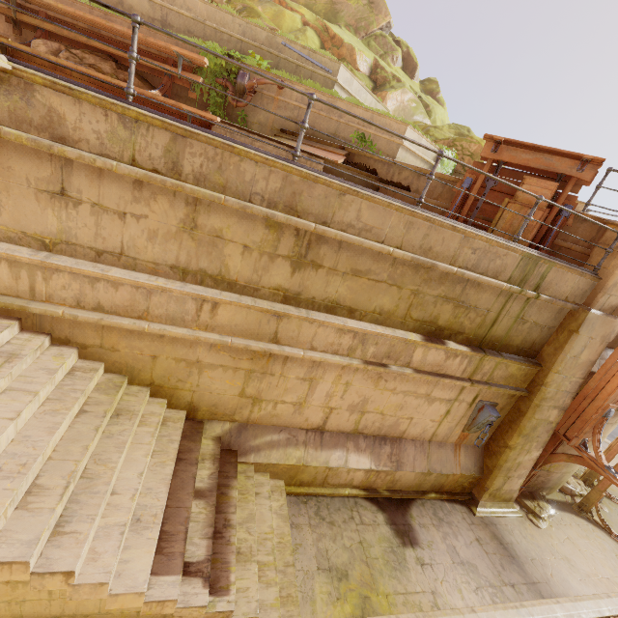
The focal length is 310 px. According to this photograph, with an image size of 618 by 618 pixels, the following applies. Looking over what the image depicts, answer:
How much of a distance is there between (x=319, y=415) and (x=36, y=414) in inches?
174

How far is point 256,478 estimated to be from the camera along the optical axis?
19.4ft

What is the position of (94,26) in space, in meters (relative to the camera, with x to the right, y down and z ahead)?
(-6.59, -8.66, 9.48)

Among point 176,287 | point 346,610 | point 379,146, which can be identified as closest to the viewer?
point 176,287

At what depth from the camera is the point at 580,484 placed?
31.3 feet

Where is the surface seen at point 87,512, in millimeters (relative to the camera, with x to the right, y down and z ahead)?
(-2418, 2218, 3371)

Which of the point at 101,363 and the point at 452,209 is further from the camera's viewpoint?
the point at 452,209

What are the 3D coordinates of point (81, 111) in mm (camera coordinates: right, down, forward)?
(-2707, -2350, 3678)

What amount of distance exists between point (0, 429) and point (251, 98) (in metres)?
10.5

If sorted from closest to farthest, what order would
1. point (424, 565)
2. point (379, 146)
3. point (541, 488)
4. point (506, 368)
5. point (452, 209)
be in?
point (424, 565)
point (506, 368)
point (452, 209)
point (541, 488)
point (379, 146)

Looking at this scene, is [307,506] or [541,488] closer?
[307,506]

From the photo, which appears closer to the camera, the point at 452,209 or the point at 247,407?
the point at 247,407

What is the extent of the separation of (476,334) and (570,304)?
6.55ft

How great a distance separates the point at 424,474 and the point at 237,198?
23.2ft

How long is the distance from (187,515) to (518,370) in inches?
273

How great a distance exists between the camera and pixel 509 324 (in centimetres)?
644

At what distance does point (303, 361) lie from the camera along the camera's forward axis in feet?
18.4

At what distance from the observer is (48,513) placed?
3.10 meters

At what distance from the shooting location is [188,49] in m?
9.71

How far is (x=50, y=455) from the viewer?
3594 mm

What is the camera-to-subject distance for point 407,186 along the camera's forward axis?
855cm

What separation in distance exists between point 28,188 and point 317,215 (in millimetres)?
3765

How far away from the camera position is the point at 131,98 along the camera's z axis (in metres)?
3.77
